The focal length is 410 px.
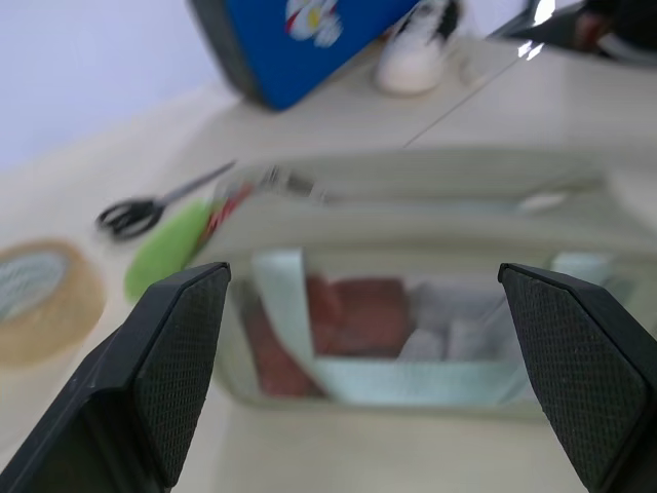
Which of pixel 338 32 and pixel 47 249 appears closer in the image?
pixel 47 249

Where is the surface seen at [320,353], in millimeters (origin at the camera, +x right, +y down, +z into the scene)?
(-5, 61, 235)

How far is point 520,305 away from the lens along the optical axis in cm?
9.5

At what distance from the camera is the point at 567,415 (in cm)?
7.5

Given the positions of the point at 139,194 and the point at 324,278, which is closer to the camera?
the point at 324,278

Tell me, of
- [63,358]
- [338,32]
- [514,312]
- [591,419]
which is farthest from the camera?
[338,32]

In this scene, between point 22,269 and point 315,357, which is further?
point 22,269

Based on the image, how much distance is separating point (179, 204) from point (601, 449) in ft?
1.479

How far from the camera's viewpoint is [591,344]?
0.069 m

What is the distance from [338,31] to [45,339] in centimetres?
52.2

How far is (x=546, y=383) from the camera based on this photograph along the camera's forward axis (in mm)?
82

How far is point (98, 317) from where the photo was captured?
354 mm

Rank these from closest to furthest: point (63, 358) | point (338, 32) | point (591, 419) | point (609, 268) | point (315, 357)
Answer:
point (591, 419)
point (609, 268)
point (315, 357)
point (63, 358)
point (338, 32)

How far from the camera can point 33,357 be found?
0.327 metres

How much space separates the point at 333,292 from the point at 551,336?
13.3 centimetres

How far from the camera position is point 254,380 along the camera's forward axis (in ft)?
0.862

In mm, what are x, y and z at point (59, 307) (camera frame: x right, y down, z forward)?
(-216, 47, 319)

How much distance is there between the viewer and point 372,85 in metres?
0.625

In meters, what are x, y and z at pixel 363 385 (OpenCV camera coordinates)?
(0.021, 0.085, 0.249)

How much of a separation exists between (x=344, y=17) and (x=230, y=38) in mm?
178

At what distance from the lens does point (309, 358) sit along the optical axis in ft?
0.781

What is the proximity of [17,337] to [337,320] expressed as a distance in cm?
26.6

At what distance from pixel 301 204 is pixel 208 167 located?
339 millimetres
